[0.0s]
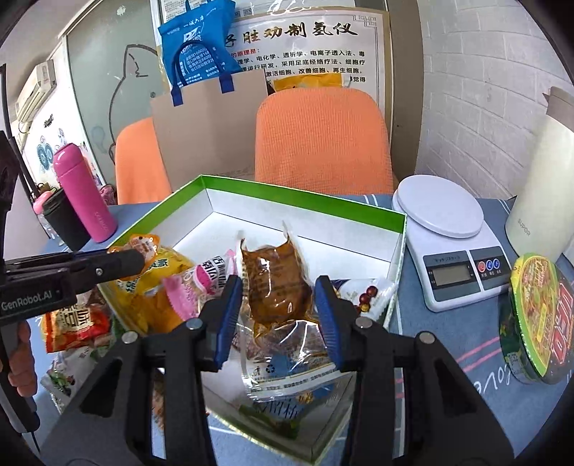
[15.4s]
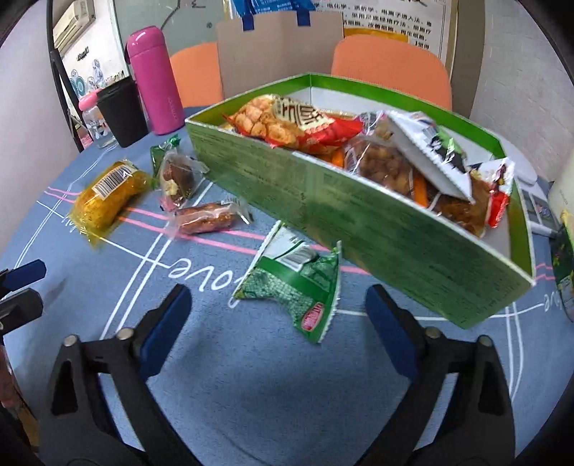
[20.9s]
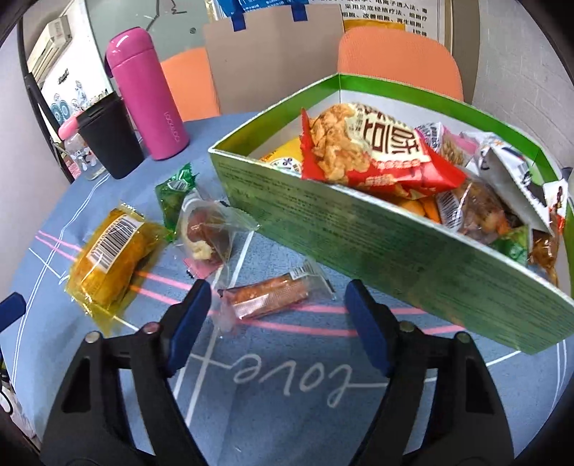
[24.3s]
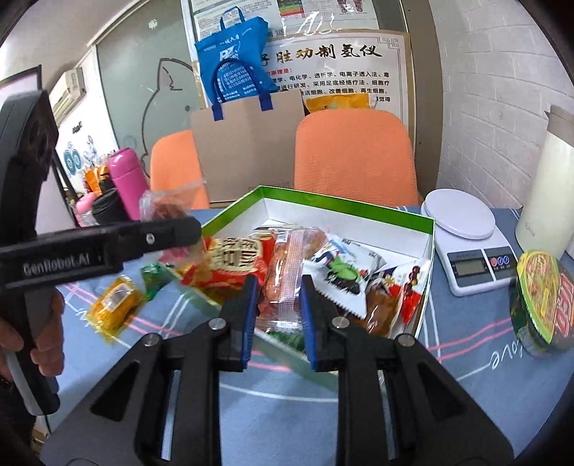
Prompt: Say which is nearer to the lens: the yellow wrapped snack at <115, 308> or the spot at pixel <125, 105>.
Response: The yellow wrapped snack at <115, 308>

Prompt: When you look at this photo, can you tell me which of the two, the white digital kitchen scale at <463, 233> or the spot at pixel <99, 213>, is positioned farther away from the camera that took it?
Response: The spot at pixel <99, 213>

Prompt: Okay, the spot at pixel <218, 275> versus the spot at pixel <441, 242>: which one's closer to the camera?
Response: The spot at pixel <218, 275>

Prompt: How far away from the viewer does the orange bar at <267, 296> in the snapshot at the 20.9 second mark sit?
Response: 4.4 inches

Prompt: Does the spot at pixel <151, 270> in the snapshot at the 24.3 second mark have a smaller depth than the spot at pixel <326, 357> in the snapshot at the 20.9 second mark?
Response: No

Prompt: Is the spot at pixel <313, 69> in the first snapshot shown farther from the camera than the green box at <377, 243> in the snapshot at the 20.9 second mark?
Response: Yes

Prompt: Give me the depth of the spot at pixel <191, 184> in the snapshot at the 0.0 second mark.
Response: 11.6 inches

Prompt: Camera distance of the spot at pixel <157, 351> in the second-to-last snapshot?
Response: 2.4 inches

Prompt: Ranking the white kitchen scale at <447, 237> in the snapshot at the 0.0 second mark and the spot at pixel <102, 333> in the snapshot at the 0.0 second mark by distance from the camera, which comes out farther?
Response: The white kitchen scale at <447, 237> in the snapshot at the 0.0 second mark

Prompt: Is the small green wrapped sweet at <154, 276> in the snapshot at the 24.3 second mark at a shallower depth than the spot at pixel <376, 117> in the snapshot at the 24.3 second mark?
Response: Yes

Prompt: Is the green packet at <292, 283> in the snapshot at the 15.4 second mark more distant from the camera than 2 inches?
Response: Yes

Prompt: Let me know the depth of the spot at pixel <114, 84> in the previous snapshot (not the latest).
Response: 34.6 inches

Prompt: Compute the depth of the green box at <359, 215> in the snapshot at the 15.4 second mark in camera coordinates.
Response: 4.4 inches

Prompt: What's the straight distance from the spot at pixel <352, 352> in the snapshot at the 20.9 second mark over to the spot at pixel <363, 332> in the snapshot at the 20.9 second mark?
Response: 1.1 inches

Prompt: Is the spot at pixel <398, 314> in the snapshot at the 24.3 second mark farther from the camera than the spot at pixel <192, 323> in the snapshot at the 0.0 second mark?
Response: Yes

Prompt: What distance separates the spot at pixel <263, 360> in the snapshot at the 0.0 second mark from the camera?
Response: 3.9 inches

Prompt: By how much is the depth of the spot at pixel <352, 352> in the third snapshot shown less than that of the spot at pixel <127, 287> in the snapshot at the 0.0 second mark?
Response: 2.9 inches

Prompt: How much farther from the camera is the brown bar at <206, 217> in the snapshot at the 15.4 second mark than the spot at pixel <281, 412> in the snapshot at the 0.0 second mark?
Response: 2.1 inches

